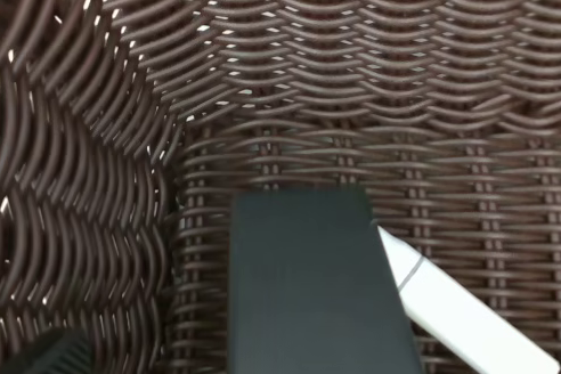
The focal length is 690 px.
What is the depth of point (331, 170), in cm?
21.2
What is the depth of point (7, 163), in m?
0.145
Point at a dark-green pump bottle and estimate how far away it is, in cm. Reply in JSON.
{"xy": [317, 310], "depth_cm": 13.0}
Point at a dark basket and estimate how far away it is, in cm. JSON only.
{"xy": [392, 37], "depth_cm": 18.7}
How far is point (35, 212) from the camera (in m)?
0.154
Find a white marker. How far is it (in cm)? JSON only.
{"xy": [472, 327], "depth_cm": 18.9}
